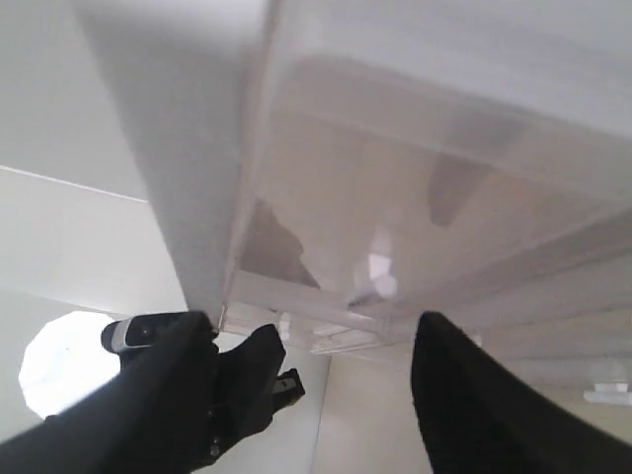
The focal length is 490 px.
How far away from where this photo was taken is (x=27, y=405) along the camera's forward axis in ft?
2.636

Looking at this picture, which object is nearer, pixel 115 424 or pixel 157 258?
pixel 115 424

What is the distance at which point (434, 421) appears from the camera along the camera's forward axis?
0.302 ft

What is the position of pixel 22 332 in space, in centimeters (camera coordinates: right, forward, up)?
(-50.2, 84.3, -20.0)

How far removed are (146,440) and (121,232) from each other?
0.934m

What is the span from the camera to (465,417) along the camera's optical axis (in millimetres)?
75

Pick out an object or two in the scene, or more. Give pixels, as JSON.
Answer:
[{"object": "translucent drawer", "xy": [415, 207]}]

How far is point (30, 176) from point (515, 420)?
105.3 cm

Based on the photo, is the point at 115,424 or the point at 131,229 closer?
the point at 115,424

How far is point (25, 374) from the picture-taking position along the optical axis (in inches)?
32.25

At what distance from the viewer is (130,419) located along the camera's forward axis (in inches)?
2.86

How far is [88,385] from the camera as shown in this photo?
2.718 feet

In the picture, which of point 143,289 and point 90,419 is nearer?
point 90,419

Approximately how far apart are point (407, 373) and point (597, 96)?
6.7 centimetres

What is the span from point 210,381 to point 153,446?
34mm

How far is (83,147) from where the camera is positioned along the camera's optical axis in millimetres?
786

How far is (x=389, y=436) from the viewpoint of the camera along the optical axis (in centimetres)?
56.2

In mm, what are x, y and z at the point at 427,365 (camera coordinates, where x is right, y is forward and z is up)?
(22, 95, -29)
